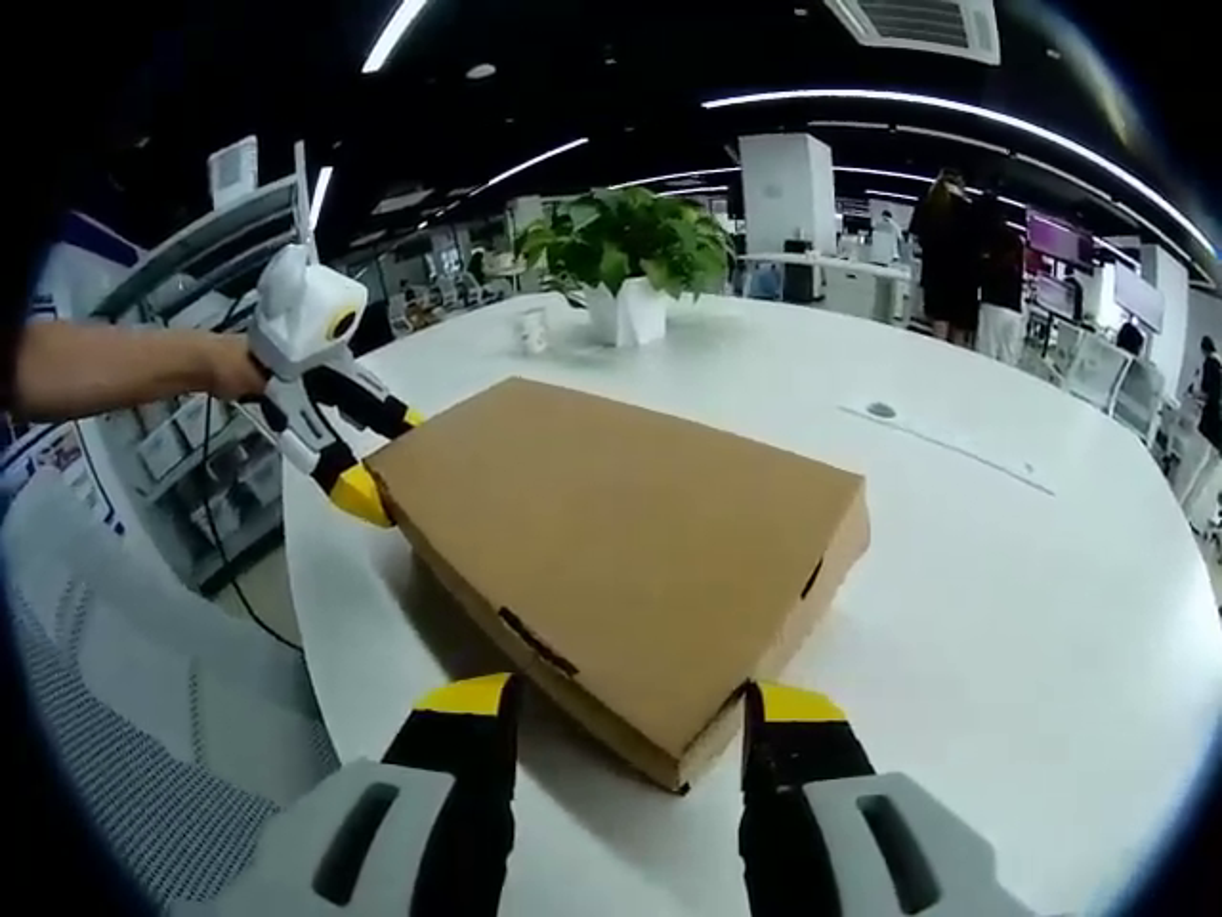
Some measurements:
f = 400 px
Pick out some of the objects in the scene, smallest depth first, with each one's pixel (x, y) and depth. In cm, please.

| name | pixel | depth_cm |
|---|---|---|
| green potted plant | [629, 251] | 56.1 |
| white paper cup | [531, 323] | 71.6 |

